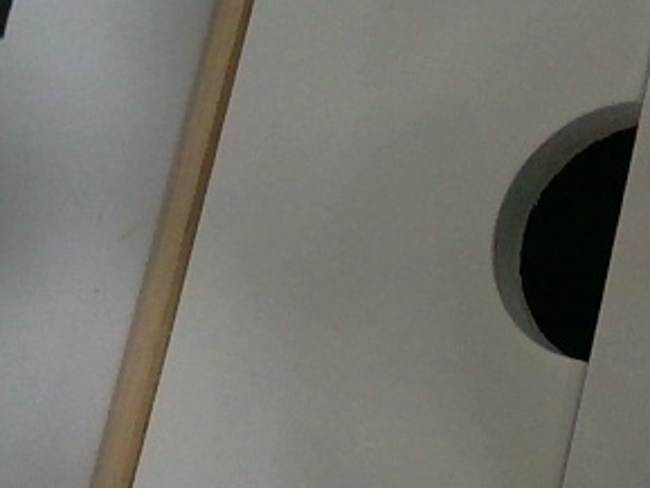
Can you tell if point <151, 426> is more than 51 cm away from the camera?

no

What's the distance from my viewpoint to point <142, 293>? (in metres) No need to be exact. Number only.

0.22

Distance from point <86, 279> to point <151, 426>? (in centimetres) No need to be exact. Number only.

4

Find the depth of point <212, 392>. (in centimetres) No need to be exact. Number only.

20

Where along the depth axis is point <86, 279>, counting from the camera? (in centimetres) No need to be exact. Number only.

21

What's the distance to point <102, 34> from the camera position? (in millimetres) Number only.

214

